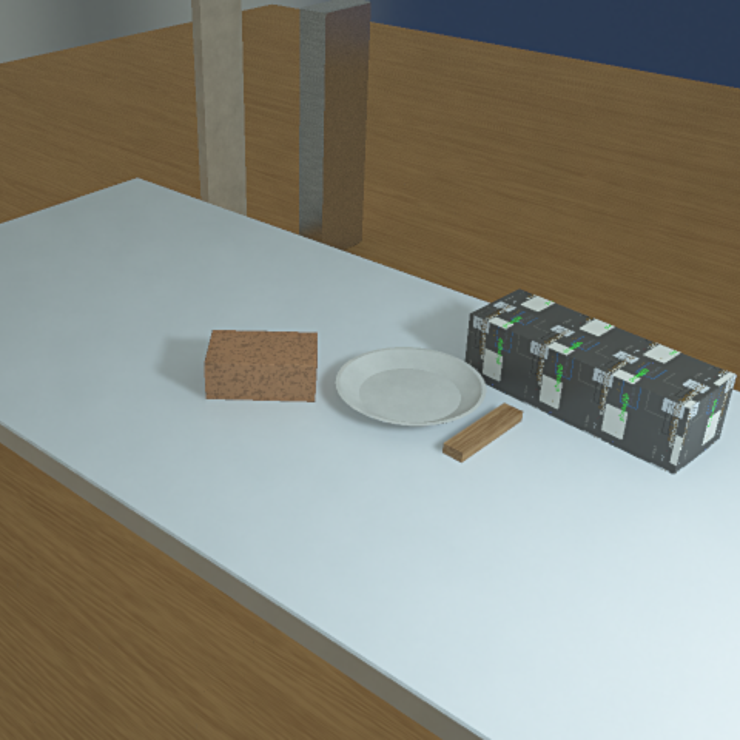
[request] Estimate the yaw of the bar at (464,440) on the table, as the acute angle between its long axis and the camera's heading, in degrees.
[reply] 40 deg
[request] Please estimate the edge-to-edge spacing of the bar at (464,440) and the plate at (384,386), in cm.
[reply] 1.0 centimetres
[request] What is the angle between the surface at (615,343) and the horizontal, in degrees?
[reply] 0 deg
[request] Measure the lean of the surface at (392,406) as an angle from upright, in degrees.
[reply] 90 deg
